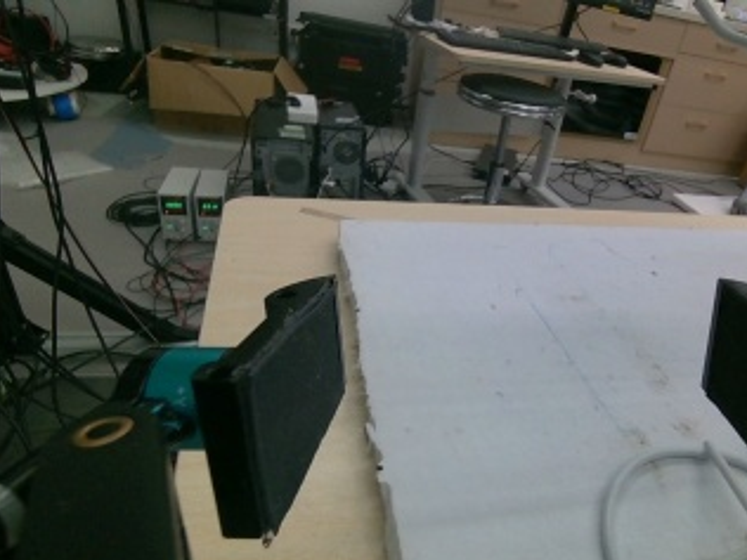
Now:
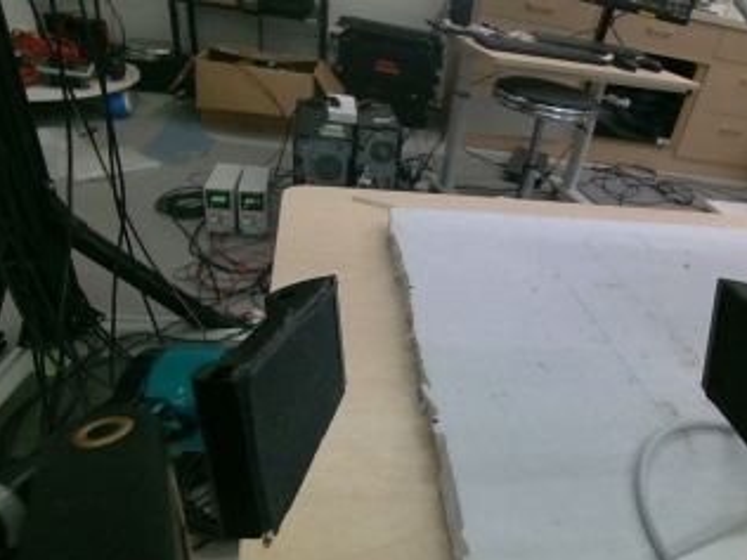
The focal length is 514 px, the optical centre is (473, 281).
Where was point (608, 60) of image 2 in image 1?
[573, 55]
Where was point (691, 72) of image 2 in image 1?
[656, 66]
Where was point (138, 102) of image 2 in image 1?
[86, 103]
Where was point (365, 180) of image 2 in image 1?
[328, 182]
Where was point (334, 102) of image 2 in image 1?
[294, 102]
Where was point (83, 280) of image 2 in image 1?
[22, 295]
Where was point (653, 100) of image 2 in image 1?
[619, 95]
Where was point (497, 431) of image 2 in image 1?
[449, 475]
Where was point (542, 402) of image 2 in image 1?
[500, 438]
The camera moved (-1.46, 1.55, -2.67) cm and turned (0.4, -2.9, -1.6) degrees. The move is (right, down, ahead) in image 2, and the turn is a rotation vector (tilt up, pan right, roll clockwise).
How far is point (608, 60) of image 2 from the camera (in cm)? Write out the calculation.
Same point in image 1: (573, 55)
Lens distortion: small
With the camera's turn undone = (573, 55) rotated by (-0.4, 2.9, 1.6) degrees = (606, 60)
Parallax in x = 606 - 608 = -2 px, too small to triangulate
Estimated depth ≈ 172.0 cm
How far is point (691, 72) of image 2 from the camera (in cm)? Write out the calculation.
Same point in image 1: (656, 66)
Lens distortion: small
With the camera's turn undone = (656, 66) rotated by (-0.4, 2.9, 1.6) degrees = (691, 72)
Parallax in x = 691 - 691 = 0 px, too small to triangulate
Estimated depth ≈ 282.1 cm
